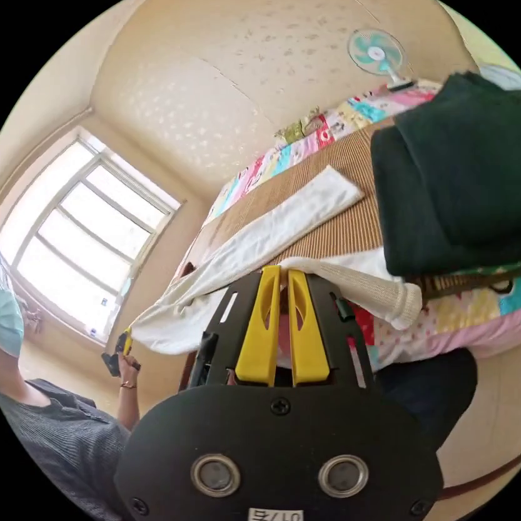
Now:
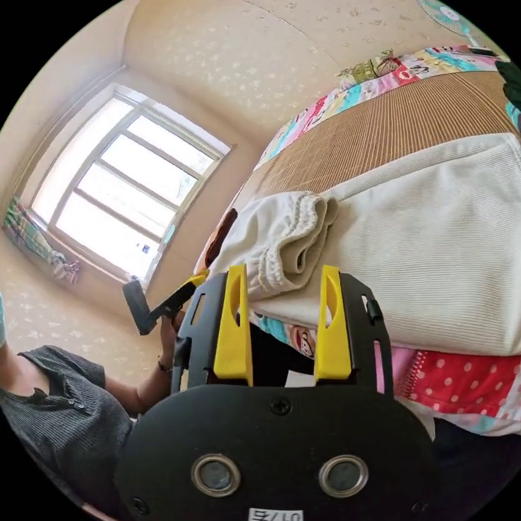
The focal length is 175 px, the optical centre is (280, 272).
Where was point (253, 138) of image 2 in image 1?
[201, 194]
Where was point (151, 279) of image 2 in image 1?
[111, 332]
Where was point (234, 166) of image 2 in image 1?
[184, 222]
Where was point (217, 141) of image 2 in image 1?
[169, 196]
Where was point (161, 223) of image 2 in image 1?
[118, 276]
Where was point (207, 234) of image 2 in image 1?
[164, 285]
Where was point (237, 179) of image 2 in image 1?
[187, 233]
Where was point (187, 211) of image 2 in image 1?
[143, 264]
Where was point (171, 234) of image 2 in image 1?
[128, 287]
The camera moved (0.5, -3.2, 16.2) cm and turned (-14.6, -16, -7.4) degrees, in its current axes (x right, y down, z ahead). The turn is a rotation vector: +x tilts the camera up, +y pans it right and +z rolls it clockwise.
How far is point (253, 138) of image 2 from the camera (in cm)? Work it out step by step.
Same point in image 1: (201, 194)
Lens distortion: too large to triangulate
Depth ≈ 166.9 cm
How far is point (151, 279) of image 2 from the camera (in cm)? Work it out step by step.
Same point in image 1: (111, 332)
Lens distortion: too large to triangulate
Depth ≈ 132.7 cm
